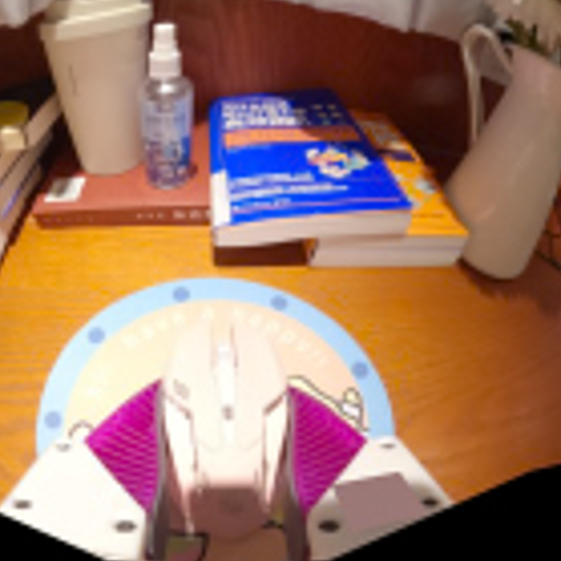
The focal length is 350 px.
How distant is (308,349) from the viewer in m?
0.23

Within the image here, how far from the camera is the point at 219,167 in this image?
27.3 cm

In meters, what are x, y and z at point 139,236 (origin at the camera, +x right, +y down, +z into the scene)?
(-0.116, -0.036, 0.274)

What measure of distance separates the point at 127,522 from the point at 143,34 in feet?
0.93

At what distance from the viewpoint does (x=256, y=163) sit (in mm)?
273

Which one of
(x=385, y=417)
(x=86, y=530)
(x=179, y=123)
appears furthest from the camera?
(x=179, y=123)

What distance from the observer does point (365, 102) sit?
0.39 metres

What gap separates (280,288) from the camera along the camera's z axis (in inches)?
10.38

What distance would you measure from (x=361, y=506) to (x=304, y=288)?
0.650 ft

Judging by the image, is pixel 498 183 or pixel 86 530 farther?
pixel 498 183

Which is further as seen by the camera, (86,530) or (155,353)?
(155,353)

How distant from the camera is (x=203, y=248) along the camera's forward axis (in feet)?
0.91

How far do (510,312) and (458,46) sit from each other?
0.33 m

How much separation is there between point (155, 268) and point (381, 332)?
6.93 inches

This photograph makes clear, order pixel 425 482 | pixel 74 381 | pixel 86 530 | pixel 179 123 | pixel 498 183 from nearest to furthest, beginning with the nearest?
pixel 86 530, pixel 425 482, pixel 74 381, pixel 179 123, pixel 498 183

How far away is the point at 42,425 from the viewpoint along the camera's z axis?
0.17 meters

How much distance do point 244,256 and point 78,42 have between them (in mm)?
208

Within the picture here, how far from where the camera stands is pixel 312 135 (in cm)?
30.3

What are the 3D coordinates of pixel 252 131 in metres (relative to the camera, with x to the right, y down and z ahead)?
(-0.023, -0.137, 0.304)

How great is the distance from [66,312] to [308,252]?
188 mm

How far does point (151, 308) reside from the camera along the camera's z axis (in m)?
0.23

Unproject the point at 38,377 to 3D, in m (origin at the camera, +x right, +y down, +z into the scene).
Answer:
(-0.154, 0.068, 0.185)

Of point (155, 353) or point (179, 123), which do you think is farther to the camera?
point (179, 123)
